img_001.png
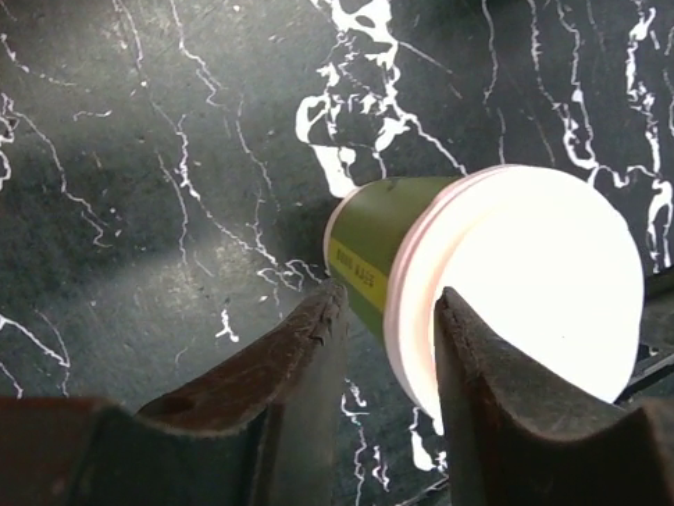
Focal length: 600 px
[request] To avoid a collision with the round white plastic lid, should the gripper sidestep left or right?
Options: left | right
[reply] left
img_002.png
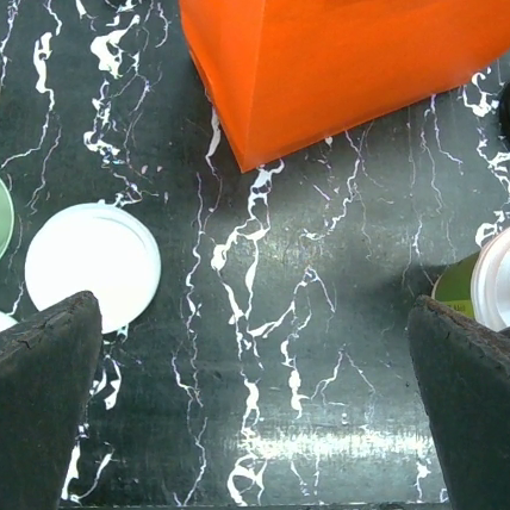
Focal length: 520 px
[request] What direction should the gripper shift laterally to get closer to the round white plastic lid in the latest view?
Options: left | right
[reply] left
